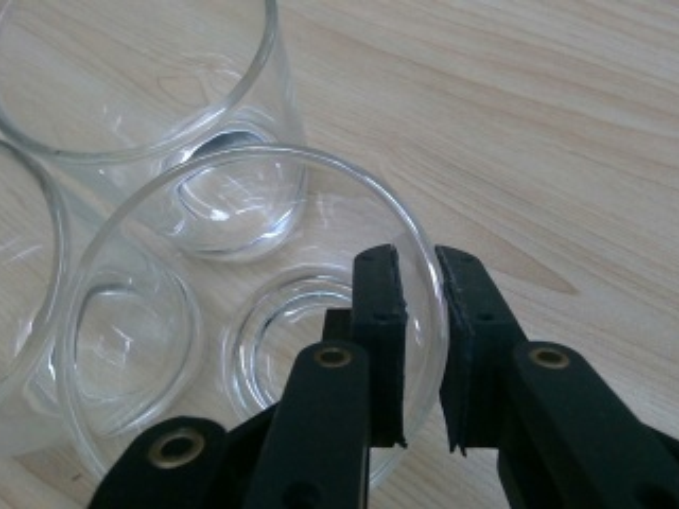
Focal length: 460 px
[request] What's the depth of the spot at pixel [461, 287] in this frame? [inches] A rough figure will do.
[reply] 3 inches.
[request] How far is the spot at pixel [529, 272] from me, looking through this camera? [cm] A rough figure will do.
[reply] 17 centimeters.
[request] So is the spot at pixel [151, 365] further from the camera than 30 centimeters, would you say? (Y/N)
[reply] N.
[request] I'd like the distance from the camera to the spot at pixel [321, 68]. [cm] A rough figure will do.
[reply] 21 centimeters.
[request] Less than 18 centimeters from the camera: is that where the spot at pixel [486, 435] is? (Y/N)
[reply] Y.
